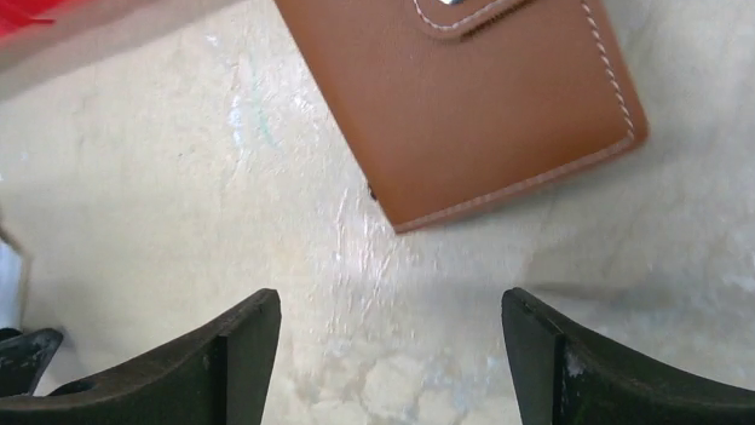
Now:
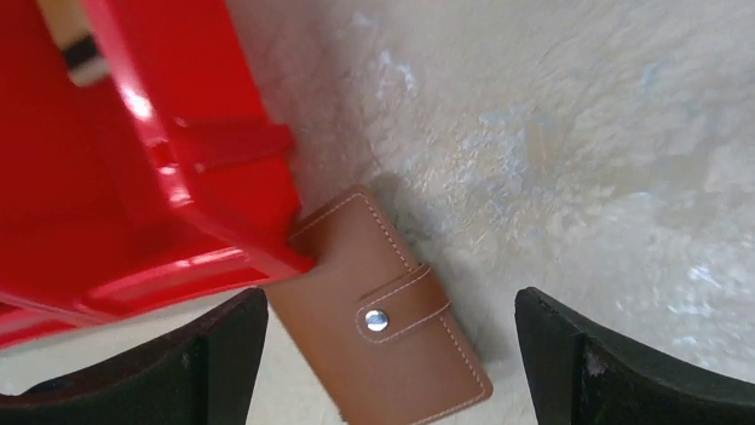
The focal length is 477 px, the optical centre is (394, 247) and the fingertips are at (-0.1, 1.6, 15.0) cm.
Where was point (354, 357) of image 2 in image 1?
[401, 66]
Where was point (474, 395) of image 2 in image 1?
[606, 144]
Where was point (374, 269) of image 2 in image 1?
out of view
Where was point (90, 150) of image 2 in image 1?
out of view
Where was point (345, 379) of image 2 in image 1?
[378, 117]
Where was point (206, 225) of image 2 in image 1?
out of view
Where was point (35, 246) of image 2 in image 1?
out of view
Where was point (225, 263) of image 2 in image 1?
out of view
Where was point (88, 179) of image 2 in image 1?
out of view
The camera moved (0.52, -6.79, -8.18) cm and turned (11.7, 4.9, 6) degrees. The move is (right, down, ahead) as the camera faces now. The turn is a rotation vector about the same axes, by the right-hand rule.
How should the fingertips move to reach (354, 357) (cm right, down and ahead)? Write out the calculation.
Same point in image 1: (401, 66)
Lens distortion: small
Without the rotation = (401, 66) rotated by (-11.7, -4.9, -6) degrees = (348, 173)
Parallax in y = 173 - 357 = -184 px
Pixels from centre = 173 - 247 = -74 px
Depth = (focal length × move down - pixels from centre × move ahead) / parallax = (477 × (-6.79) - (-74) × (-8.18)) / (-184) = (-3238.83 - 605.32) / (-184) = -3844.15 / (-184) = 20.9 cm
Right of the camera = (x - centre x) × depth / focal length = (354 - 394) × 20.9 / 477 = -1.8 cm
Down from the camera = (y - centre y) × depth / focal length = (357 - 247) × 20.9 / 477 = 4.8 cm
Offset = (right, down, depth) - fingertips = (-1.8, 4.8, 20.9) - (-0.1, 1.6, 15.0) = (-1.7, 3.2, 5.9) cm
Would the fingertips close on that exact spot? no
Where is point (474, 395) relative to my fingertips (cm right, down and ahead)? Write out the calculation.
Same point in image 1: (606, 144)
Lens distortion: small
Without the rotation = (606, 144) rotated by (-11.7, -4.9, -6) degrees = (548, 226)
Parallax in y = 226 - 395 = -169 px
Pixels from centre = 226 - 247 = -21 px
Depth = (focal length × move down - pixels from centre × move ahead) / parallax = (477 × (-6.79) - (-21) × (-8.18)) / (-169) = (-3238.83 - 171.78) / (-169) = -3410.61 / (-169) = 20.2 cm
Right of the camera = (x - centre x) × depth / focal length = (474 - 394) × 20.2 / 477 = 3.4 cm
Down from the camera = (y - centre y) × depth / focal length = (395 - 247) × 20.2 / 477 = 6.3 cm
Offset = (right, down, depth) - fingertips = (3.4, 6.3, 20.2) - (-0.1, 1.6, 15.0) = (3.5, 4.7, 5.2) cm
Would the fingertips close on that exact spot? no
